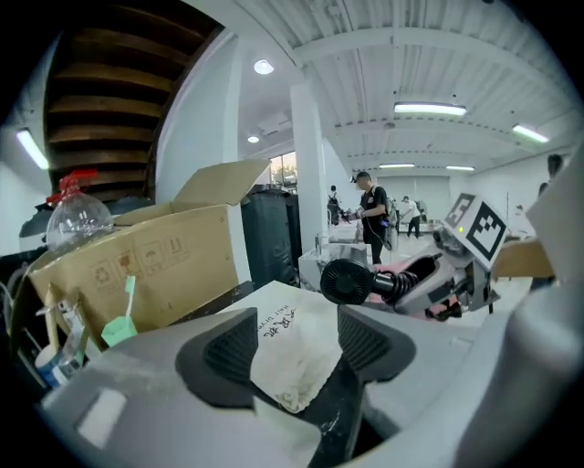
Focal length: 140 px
[request] Estimate how far from the lens the point at (x=345, y=124) is.
[reply] Approximately 2.1 m.
[request] Which is more close to camera, the point at (x=333, y=139) or the cream cloth bag?
[reply] The cream cloth bag.
[request] Are the camera and the point at (x=295, y=235) separated by more than 0.59 m?
[reply] Yes.
